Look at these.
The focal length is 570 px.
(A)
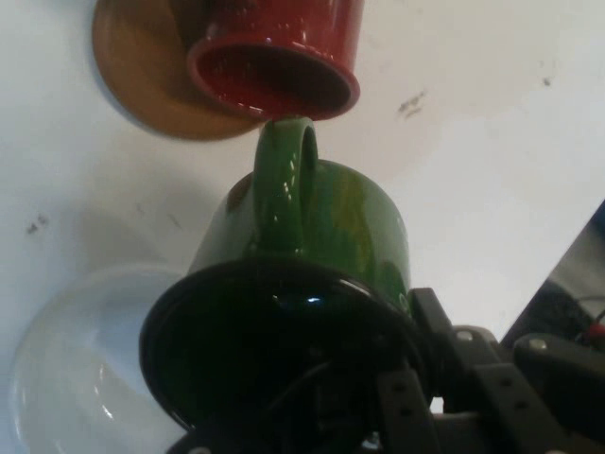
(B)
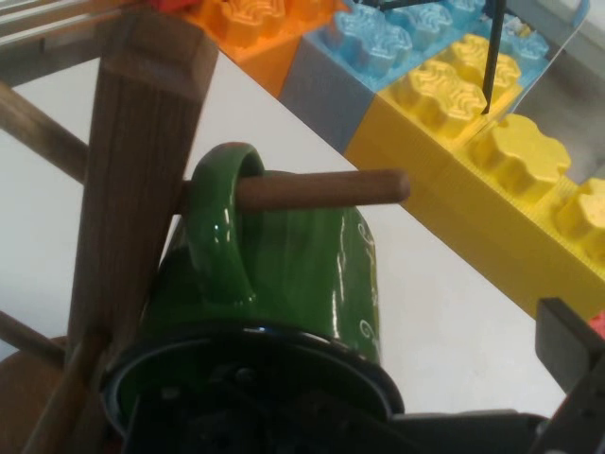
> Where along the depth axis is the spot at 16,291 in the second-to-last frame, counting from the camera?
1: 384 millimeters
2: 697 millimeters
1
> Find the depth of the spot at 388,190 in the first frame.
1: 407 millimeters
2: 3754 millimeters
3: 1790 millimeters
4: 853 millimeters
1
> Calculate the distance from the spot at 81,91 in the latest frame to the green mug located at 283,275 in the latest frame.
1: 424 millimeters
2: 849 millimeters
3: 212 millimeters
1
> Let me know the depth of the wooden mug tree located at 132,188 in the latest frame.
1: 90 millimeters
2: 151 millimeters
2
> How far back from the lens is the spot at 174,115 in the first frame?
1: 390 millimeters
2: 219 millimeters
1
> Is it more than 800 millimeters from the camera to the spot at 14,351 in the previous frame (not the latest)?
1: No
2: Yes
1
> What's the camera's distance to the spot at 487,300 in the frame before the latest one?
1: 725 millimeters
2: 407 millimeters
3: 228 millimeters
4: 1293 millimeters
2
